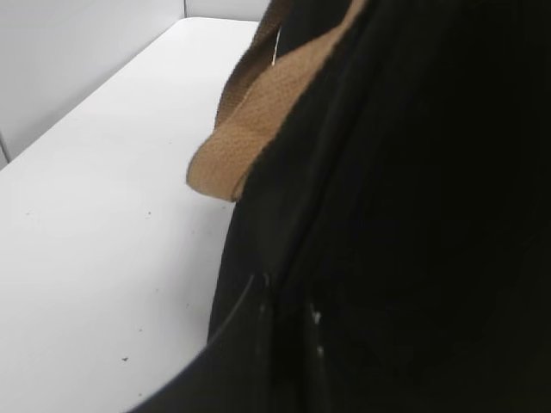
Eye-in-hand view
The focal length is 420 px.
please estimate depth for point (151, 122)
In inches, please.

Around 14in.

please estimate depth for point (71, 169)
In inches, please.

Around 12in.

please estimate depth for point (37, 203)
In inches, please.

Around 11in.

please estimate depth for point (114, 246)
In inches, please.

Around 10in.

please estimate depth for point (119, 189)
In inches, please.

Around 12in.

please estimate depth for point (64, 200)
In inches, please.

Around 11in.

